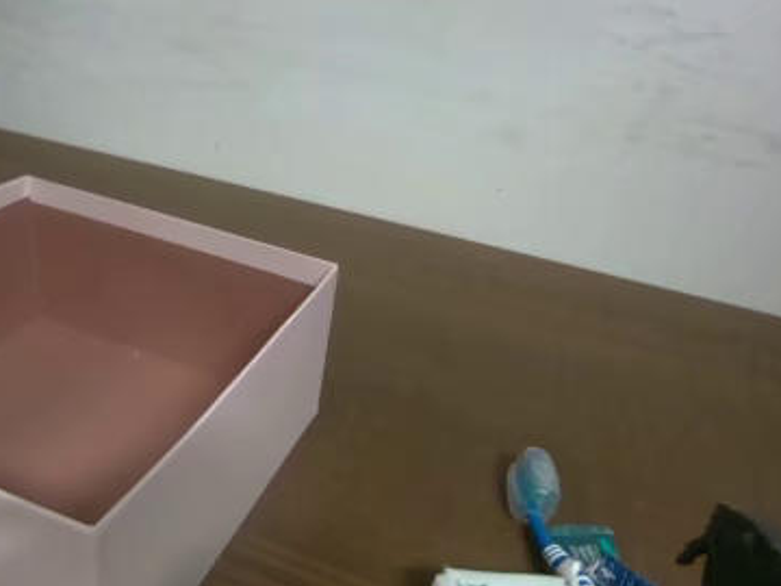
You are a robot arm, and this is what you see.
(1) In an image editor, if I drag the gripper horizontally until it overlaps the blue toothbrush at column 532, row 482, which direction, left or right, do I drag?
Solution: Right
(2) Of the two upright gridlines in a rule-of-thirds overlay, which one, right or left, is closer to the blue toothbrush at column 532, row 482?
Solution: Right
